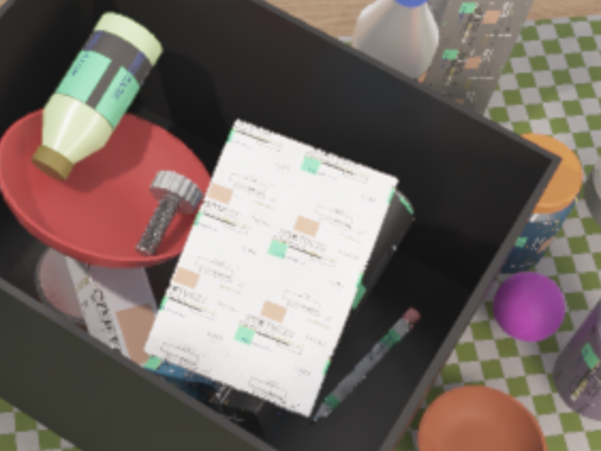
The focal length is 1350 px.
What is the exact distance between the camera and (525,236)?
3.628ft

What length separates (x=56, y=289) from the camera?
1.07m

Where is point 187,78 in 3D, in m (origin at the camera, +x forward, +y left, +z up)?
(1.129, 0.095, 0.124)

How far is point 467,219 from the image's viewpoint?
1.08m

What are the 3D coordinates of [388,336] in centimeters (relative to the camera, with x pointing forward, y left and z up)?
(111.3, -7.0, -9.0)

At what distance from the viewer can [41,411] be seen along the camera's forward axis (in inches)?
40.33

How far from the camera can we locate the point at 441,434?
108.7 centimetres

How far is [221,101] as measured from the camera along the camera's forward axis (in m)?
1.13

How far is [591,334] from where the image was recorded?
40.84 inches

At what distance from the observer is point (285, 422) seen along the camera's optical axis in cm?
107.7

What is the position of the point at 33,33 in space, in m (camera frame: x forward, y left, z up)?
(1.036, 0.207, 0.150)

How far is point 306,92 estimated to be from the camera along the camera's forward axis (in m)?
1.06
